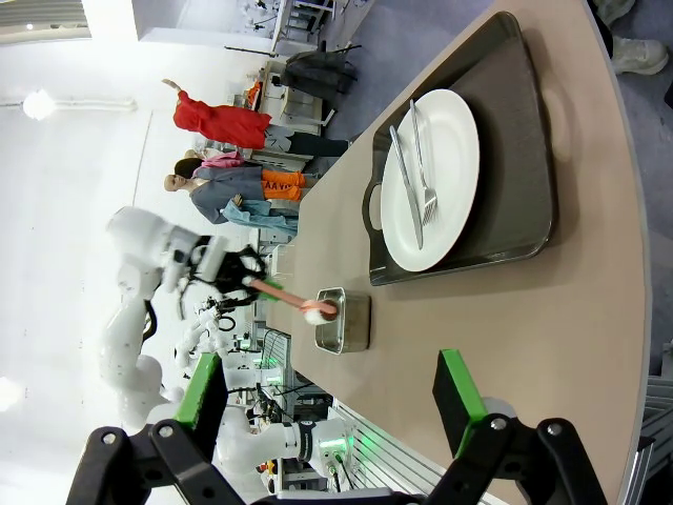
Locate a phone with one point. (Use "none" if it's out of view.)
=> none
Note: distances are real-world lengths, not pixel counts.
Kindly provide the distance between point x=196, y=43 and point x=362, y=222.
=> I get 440.0 centimetres.
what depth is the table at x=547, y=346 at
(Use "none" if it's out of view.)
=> Close to 31.4 centimetres.
